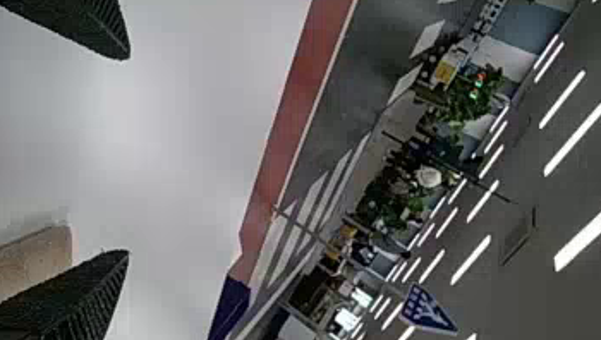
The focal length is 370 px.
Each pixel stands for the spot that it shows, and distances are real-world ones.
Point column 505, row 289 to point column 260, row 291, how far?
3.38 m
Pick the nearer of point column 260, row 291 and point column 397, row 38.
point column 397, row 38
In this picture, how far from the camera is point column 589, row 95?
6.10 m
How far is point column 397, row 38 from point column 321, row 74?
2.17 m
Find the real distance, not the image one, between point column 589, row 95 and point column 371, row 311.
7.37 m
